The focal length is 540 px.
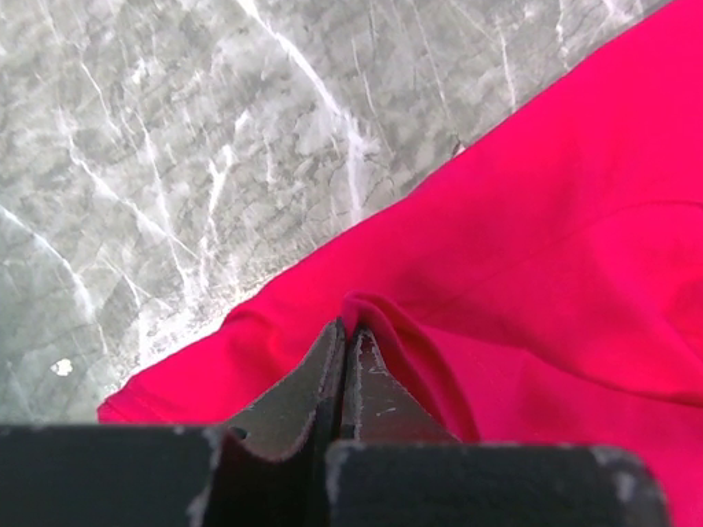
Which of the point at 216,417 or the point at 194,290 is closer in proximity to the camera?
the point at 216,417

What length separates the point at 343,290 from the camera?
198 mm

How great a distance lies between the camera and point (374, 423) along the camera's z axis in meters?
0.081

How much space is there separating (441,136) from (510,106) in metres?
0.031

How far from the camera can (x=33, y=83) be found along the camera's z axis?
8.46 inches

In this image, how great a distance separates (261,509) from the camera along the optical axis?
4.9 centimetres

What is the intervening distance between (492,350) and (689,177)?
4.10 inches

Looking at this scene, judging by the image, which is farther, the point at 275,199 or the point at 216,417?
the point at 275,199

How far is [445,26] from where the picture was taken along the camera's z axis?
0.709 ft

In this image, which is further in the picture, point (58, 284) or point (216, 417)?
point (58, 284)

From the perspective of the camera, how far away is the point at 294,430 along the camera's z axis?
7.8 cm

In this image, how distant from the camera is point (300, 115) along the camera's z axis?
215 millimetres

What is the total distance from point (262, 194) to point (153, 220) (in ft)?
0.145

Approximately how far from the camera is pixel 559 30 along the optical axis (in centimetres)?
21.6

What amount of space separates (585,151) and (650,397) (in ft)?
0.327

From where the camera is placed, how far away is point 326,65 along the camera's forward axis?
0.216 metres

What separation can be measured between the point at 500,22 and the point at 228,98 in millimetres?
114

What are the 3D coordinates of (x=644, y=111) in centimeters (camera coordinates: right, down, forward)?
(11.5, -5.9, 20.5)

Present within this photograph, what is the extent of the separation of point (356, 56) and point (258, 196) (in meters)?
0.068

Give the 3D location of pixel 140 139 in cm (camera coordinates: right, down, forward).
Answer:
(-8.3, -4.9, 21.4)

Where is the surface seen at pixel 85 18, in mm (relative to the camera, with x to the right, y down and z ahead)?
(-104, -96, 216)
